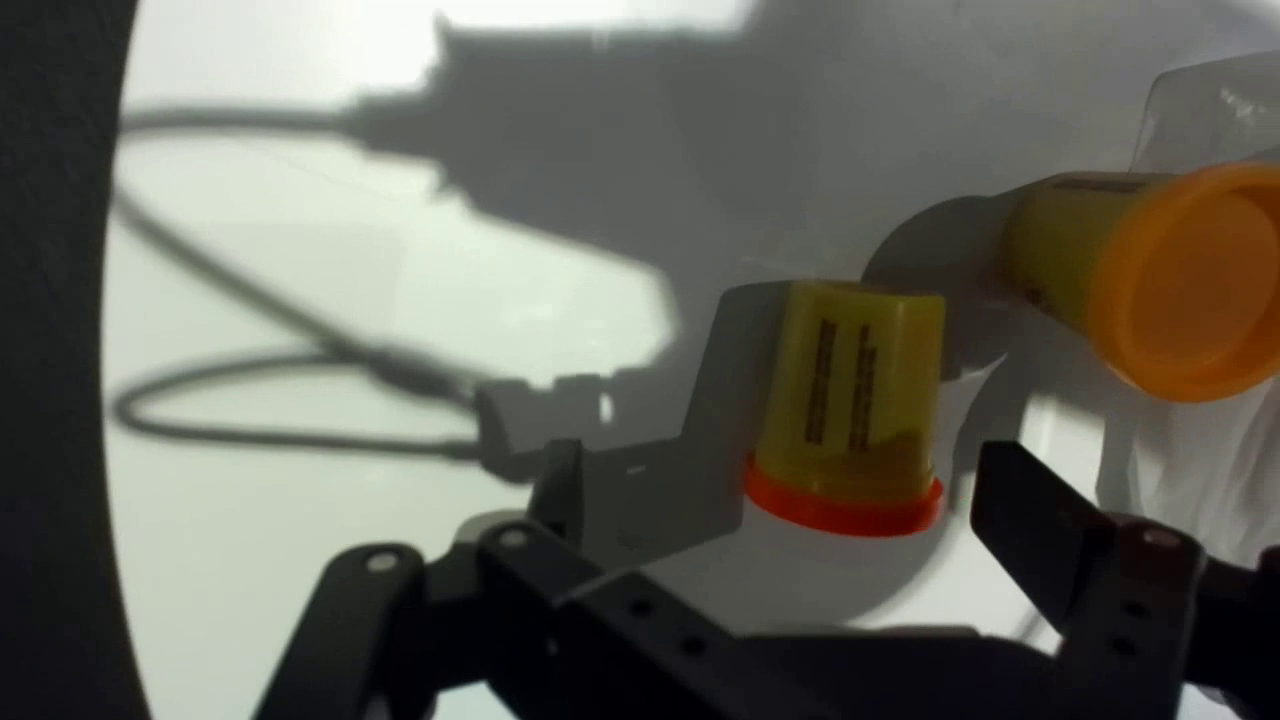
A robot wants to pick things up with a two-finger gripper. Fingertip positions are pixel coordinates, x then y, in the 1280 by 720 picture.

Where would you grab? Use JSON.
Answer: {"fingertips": [[688, 416], [967, 391]]}

